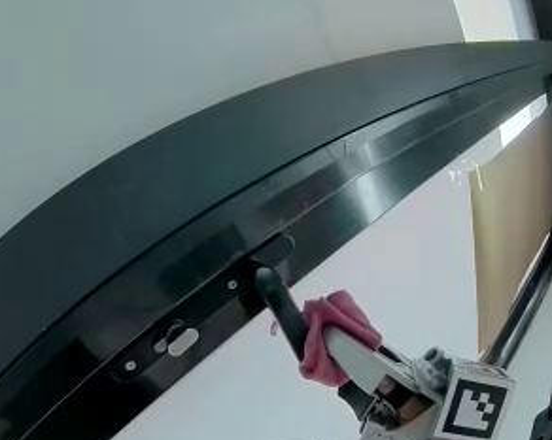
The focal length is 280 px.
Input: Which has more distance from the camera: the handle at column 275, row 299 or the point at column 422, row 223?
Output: point at column 422, row 223
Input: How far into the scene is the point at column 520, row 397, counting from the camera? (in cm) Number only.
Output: 54.9
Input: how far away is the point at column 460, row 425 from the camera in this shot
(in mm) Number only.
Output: 166
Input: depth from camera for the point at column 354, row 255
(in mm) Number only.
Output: 374
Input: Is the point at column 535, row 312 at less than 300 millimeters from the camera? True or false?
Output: False
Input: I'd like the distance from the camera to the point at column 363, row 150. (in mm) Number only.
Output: 294
